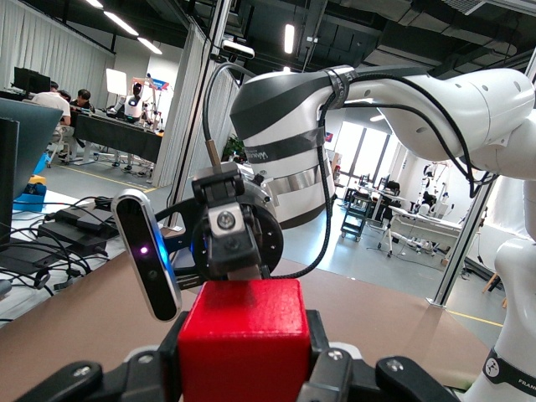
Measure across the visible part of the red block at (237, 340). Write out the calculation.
Real span ≈ 4.9 cm
Opposite edges: (177, 340), (309, 340)
Span in the image = 309 - 177 = 132 px
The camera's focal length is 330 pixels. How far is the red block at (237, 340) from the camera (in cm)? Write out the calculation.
Distance = focal length · real span / span in the image = 330 · 4.9 / 132 = 12.3 cm
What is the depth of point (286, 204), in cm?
37.3
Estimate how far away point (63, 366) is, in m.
0.54
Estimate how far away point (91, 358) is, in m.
0.57
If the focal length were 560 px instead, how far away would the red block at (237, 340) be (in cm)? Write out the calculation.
Distance = focal length · real span / span in the image = 560 · 4.9 / 132 = 20.8 cm
